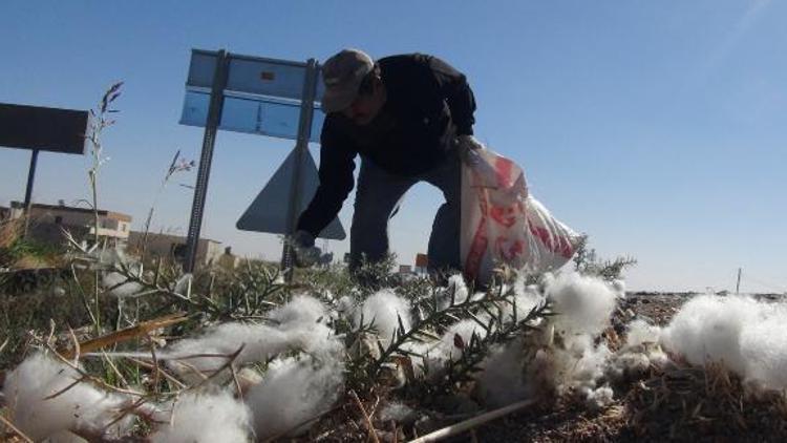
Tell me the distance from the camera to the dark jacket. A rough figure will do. 4.3 metres
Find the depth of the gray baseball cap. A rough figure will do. 4.2 metres
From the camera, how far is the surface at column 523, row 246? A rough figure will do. 3.9 metres
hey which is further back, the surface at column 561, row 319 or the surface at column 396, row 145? the surface at column 396, row 145
